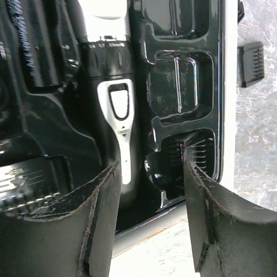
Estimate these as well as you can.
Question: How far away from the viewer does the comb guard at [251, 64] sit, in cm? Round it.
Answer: about 27 cm

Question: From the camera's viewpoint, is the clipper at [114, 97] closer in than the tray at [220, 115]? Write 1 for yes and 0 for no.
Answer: 1

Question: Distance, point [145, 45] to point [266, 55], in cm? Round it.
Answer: about 23 cm

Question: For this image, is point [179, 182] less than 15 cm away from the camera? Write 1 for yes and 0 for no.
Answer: 0

